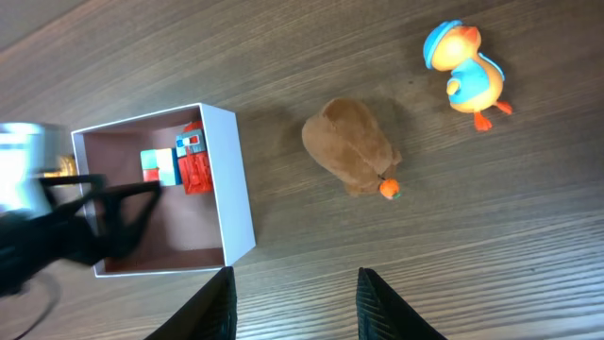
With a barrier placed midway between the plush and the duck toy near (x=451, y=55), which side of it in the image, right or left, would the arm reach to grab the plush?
Left.
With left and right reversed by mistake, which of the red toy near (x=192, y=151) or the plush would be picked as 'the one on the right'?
The red toy.
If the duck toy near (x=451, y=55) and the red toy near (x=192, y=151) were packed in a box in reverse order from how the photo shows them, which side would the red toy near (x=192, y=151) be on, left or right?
Right.
